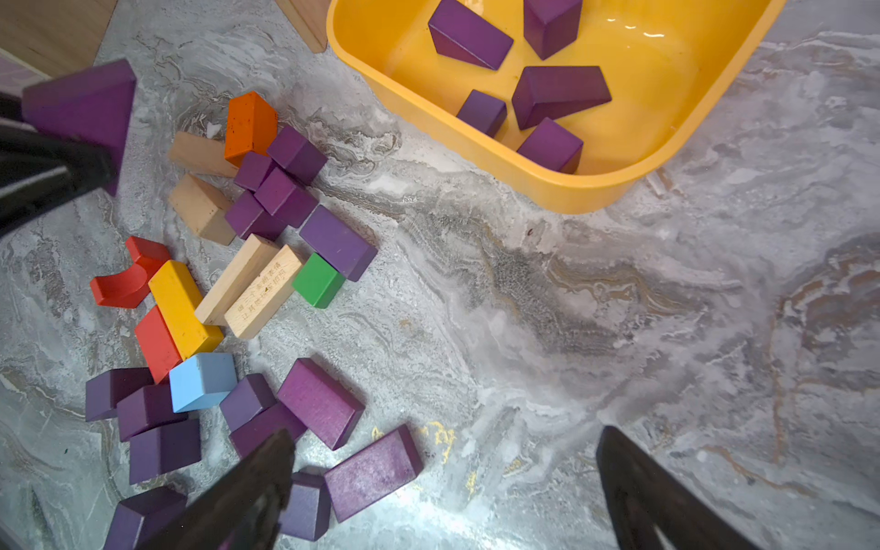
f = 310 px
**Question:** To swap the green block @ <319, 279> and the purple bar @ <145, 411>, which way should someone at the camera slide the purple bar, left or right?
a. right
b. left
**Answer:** a. right

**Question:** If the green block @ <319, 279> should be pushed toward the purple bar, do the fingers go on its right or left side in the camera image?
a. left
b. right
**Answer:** b. right

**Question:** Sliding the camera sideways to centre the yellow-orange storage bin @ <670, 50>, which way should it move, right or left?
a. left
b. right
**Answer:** b. right

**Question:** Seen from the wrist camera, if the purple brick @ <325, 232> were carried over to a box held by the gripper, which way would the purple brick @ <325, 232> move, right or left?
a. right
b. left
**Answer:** a. right

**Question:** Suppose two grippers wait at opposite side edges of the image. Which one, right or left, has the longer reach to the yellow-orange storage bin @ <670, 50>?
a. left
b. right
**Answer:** a. left

